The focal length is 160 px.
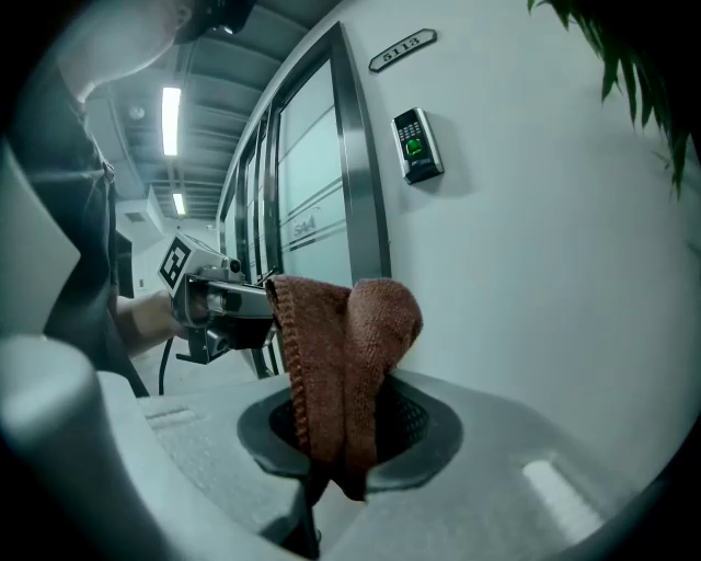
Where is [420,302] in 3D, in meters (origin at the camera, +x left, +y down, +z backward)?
(-0.156, 0.054, -0.360)

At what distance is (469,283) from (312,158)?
83.2cm

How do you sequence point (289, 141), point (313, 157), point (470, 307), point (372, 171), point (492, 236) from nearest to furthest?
point (492, 236), point (470, 307), point (372, 171), point (313, 157), point (289, 141)

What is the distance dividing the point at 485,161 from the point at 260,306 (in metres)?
0.445

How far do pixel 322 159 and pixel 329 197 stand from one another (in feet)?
0.668

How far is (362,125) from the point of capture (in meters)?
0.376

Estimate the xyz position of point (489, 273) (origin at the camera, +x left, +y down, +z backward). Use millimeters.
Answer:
(-258, -11, -259)

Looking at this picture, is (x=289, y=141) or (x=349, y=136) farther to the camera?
(x=289, y=141)

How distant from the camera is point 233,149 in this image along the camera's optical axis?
6.772 feet

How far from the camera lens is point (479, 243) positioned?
26.7 cm

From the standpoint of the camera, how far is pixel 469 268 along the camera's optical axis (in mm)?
284

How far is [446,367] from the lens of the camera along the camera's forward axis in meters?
0.323

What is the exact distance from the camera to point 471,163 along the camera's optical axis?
249mm

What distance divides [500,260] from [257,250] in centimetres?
133.1

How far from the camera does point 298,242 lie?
83.6 cm

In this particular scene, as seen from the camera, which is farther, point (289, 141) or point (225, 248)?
point (225, 248)

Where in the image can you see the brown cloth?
(345, 362)

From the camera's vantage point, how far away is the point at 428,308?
0.346 metres
